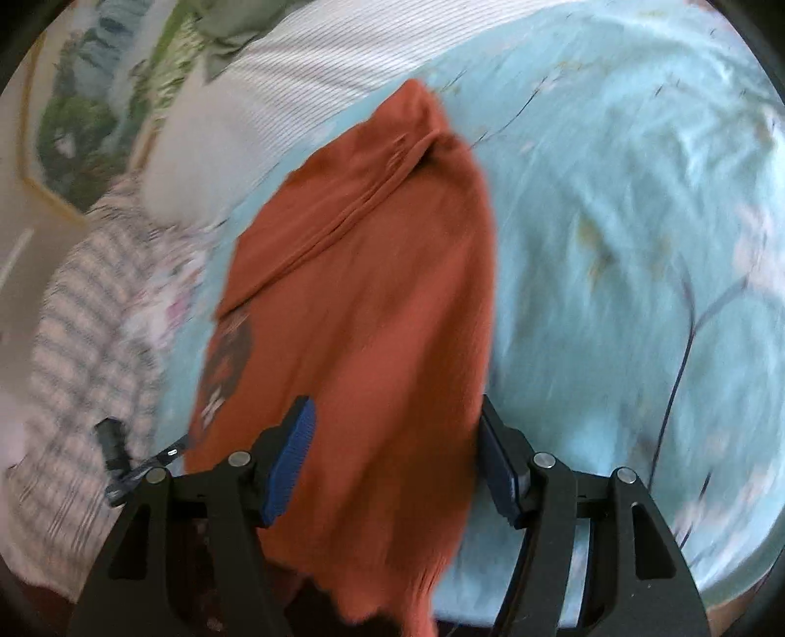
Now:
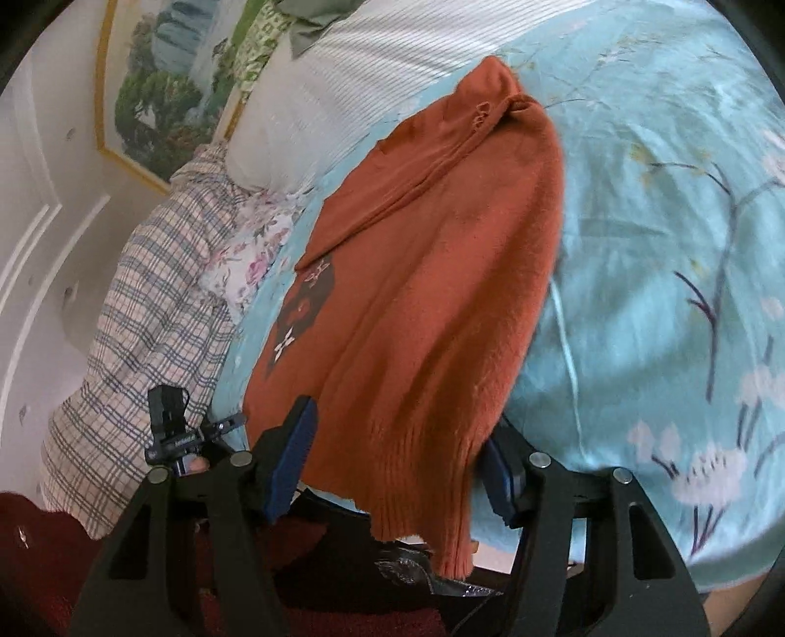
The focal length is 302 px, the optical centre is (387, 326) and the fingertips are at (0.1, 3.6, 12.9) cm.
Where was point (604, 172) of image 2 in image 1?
[545, 252]
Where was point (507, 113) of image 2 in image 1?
[427, 154]
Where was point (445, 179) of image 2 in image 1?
[360, 230]
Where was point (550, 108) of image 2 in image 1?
[477, 146]
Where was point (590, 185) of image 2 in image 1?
[527, 268]
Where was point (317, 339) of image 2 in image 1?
[248, 400]
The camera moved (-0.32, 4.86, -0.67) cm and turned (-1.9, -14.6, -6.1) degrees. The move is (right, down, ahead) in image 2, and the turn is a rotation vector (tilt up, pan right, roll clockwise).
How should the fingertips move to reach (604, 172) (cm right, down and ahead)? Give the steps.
In image 1: (545, 252)
Lens distortion: too large to triangulate
Depth ~ 11.2 cm
Right of the camera ~ 11.3 cm
Down from the camera ~ -8.1 cm
Offset = (right, down, depth) - fingertips = (11.3, -8.1, 11.2) - (0.1, 3.6, 12.9) = (11.2, -11.7, -1.7) cm
Would closing now pinch that exact spot? no
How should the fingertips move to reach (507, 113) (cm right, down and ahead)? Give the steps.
In image 1: (427, 154)
Lens distortion: too large to triangulate
Depth ~ 21.0 cm
Right of the camera ~ 10.9 cm
Down from the camera ~ -19.5 cm
Offset = (right, down, depth) - fingertips = (10.9, -19.5, 21.0) - (0.1, 3.6, 12.9) = (10.8, -23.1, 8.1) cm
Would closing now pinch that exact spot? no
